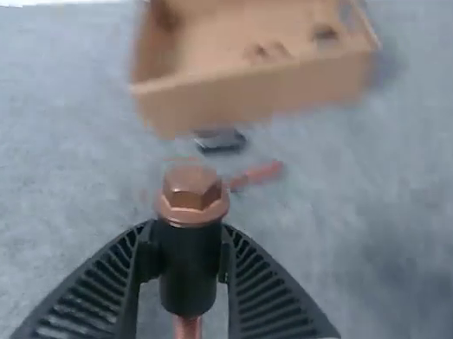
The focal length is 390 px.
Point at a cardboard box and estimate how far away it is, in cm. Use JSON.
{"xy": [253, 39], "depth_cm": 42.1}
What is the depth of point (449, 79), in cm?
33.0
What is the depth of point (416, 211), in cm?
27.1
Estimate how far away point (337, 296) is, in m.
0.253
